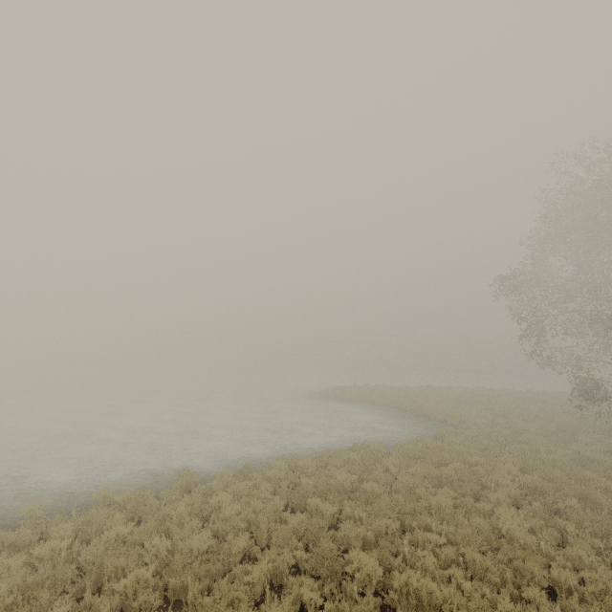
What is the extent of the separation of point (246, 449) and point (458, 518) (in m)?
9.00

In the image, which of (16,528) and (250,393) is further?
(250,393)

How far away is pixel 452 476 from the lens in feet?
33.2

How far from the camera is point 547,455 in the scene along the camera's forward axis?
42.6 feet

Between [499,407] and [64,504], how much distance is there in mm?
26594

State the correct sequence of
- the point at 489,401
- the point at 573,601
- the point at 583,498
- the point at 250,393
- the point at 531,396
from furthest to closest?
the point at 531,396, the point at 250,393, the point at 489,401, the point at 583,498, the point at 573,601

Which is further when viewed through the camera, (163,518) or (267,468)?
(267,468)

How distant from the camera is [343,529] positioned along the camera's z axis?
7215mm

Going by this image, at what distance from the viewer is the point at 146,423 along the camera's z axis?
18.4 meters

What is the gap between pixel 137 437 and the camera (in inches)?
609

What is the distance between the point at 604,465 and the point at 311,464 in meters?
11.6

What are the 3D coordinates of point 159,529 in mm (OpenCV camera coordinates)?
(-3378, 5139, 7043)

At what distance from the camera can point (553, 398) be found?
31.1 m

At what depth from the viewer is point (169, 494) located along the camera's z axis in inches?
339

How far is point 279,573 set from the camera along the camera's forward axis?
19.6ft

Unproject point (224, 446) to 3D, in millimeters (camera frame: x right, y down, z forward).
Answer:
(-3851, 6599, 14414)

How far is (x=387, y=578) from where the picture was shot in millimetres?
6047

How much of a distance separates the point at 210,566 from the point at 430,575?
426 centimetres

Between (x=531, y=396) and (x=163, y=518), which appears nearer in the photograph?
(x=163, y=518)

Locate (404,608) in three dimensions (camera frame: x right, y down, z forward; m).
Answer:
(1.72, 5.32, 5.38)

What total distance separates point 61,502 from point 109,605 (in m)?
5.45

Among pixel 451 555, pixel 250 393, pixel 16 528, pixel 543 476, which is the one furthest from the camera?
pixel 250 393

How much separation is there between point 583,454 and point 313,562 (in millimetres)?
13579
